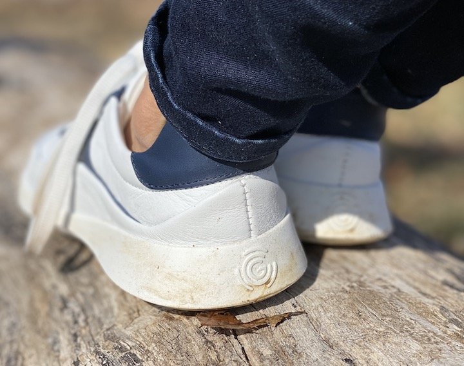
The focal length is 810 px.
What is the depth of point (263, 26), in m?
0.430
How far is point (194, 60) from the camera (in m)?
0.461
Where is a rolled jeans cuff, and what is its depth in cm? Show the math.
Position in the image: (189, 119)
Opposite edges: (144, 39), (243, 162)
Span in the image = √((243 - 144)² + (162 - 39)²) = 158 px
True span ≈ 9.4 cm
Depth = focal length · true span / span in the image = 810 · 9.4 / 158 = 48.2 cm
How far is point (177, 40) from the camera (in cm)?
46.6
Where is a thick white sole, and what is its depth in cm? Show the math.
Position in the image: (187, 262)
Opposite edges: (22, 208), (297, 279)
Span in the image = √((297 - 22)² + (279 - 208)²) = 284 px
True span ≈ 18.2 cm
Depth = focal length · true span / span in the image = 810 · 18.2 / 284 = 51.9 cm
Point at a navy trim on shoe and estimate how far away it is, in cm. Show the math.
Position in the image: (186, 164)
Opposite edges: (132, 162), (271, 164)
Span in the image = √((271 - 132)² + (164 - 162)²) = 139 px
True span ≈ 8.7 cm
Depth = focal length · true span / span in the image = 810 · 8.7 / 139 = 50.7 cm
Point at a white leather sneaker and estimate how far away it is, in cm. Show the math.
Position in the image: (160, 207)
Opposite edges: (40, 140), (295, 281)
Span in the image = √((295 - 40)² + (281 - 140)²) = 291 px
True span ≈ 18.9 cm
Depth = focal length · true span / span in the image = 810 · 18.9 / 291 = 52.6 cm
